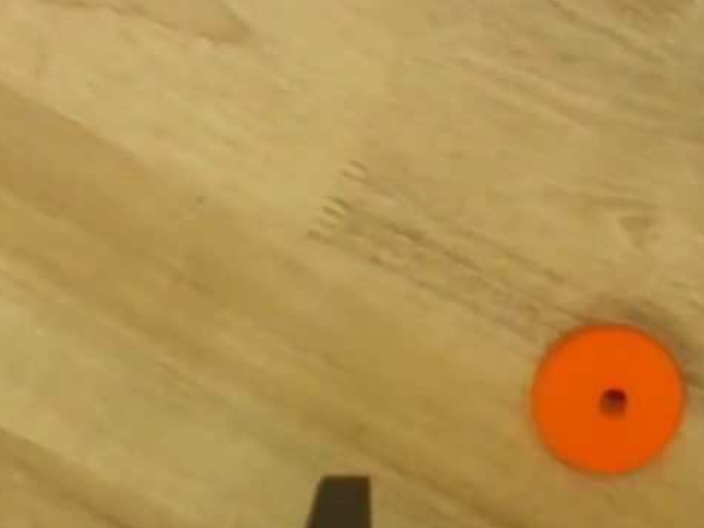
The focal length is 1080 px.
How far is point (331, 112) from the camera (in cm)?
25.6
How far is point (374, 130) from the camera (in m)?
0.26
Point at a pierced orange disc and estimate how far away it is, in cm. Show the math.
Position in the image: (610, 390)
Edge pixels: (532, 399), (684, 399)
Size in the image = 684 - 532 = 152 px
Real size ≈ 3.7 cm
Distance = focal length * real size / size in the image = 1080 * 3.7 / 152 = 26.3 cm
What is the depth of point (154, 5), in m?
0.25
